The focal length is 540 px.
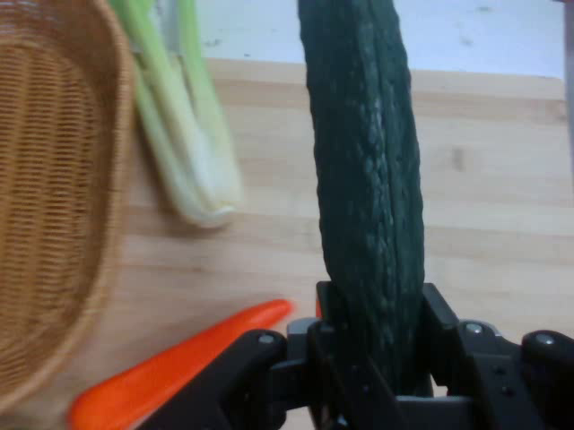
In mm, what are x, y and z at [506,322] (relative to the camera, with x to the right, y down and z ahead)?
(166, 82, 414)

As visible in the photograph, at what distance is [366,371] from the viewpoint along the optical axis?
111mm

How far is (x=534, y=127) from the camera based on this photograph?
1.499 feet

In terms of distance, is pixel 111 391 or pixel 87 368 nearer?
pixel 111 391

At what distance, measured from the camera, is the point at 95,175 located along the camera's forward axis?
43.6 cm

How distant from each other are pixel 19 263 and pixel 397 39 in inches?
14.45

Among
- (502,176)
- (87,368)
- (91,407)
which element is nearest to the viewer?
(91,407)

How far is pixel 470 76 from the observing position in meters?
0.470

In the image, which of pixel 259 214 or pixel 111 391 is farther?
pixel 259 214

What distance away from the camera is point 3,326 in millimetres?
405

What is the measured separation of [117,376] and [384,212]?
28.4 centimetres

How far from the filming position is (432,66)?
18.77 inches

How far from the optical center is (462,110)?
1.512 feet

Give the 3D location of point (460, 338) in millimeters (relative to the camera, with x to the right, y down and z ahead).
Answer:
(41, 29, 129)

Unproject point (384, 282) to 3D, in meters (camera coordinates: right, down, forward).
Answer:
(0.026, 0.019, 0.148)

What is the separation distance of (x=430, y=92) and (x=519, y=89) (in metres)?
0.076

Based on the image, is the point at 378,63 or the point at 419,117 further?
the point at 419,117

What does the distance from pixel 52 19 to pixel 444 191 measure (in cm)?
35.4

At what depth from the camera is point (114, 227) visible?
353mm

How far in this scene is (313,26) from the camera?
159mm

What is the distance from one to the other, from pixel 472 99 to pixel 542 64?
74 mm

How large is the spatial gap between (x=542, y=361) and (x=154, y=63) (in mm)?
376

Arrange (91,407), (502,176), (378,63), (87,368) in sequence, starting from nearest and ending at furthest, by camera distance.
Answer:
(378,63) < (91,407) < (87,368) < (502,176)
